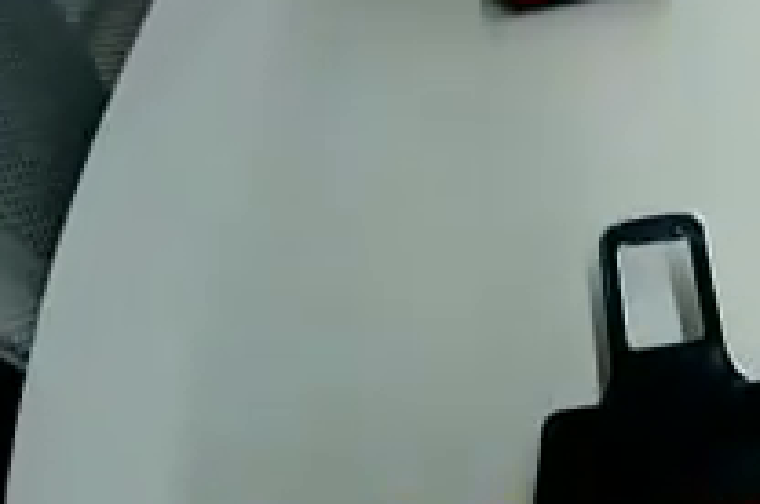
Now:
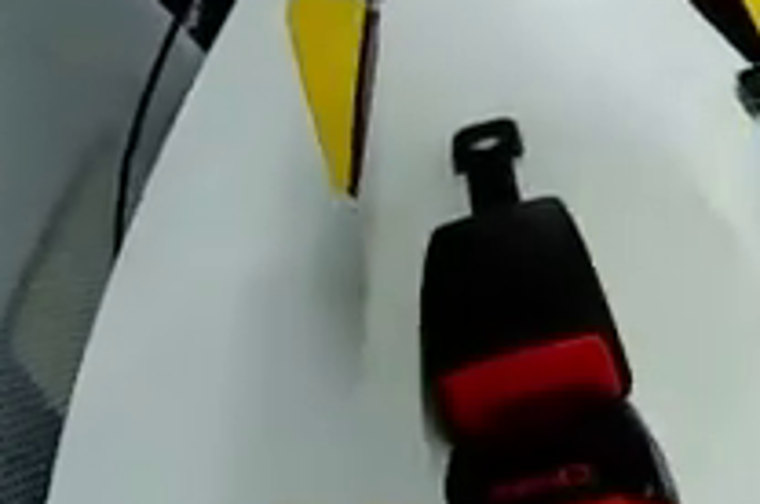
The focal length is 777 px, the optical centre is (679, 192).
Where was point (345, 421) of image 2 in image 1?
[412, 6]
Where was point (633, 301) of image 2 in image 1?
out of view
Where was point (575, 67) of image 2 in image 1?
out of view
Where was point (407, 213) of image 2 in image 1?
out of view
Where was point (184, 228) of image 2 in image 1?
out of view
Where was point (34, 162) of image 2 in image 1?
out of view
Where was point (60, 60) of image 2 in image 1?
out of view
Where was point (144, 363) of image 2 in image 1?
out of view
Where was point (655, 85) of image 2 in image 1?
out of view
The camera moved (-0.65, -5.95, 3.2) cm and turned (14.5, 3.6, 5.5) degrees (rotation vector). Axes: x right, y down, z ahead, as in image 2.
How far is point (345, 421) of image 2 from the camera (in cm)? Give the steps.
Match in image 1: (412, 6)
Lens distortion: too large to triangulate
Depth ≈ 20.9 cm
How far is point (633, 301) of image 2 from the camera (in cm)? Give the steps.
Match in image 1: out of view, so can't triangulate
Depth ≈ 23.8 cm
